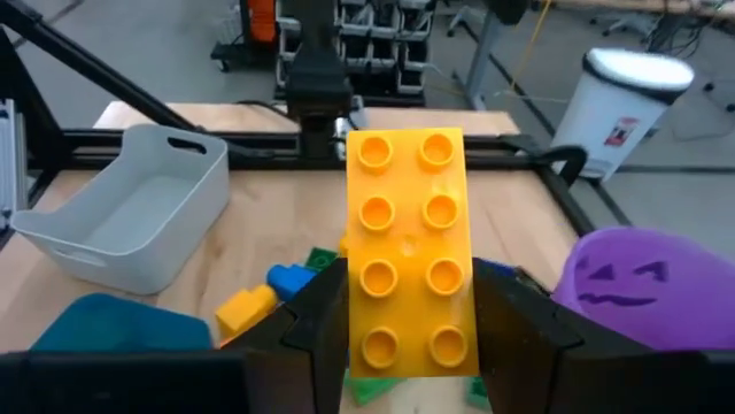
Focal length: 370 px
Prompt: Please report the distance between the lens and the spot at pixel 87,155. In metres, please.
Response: 0.519 m

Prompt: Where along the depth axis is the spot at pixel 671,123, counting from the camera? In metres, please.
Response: 2.654 m

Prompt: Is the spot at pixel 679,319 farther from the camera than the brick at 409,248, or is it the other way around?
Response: the spot at pixel 679,319

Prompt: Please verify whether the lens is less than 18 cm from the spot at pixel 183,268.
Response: no

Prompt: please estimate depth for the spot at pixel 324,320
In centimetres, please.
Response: 6.7 cm

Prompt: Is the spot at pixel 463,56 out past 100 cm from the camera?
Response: yes

